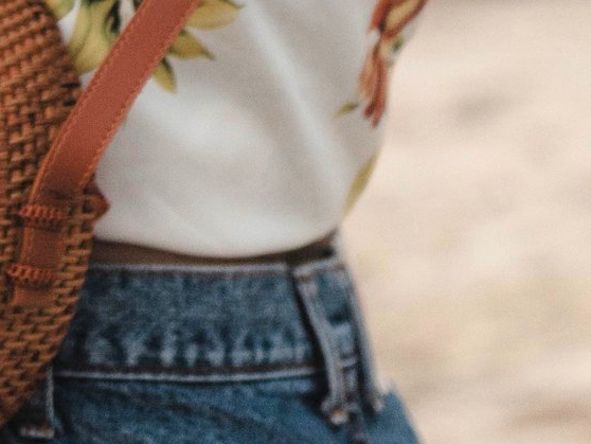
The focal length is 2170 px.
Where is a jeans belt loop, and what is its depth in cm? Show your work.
Position in the image: (322, 344)
Opposite edges: (302, 264), (341, 425)
Apparent size = sqrt((341 - 302)^2 + (425 - 264)^2) = 166 px
True size ≈ 6.0 cm
Depth = focal length * true size / apparent size = 2170 * 6.0 / 166 = 78.4 cm
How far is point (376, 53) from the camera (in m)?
0.79
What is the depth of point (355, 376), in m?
0.80
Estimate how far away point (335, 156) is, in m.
0.79
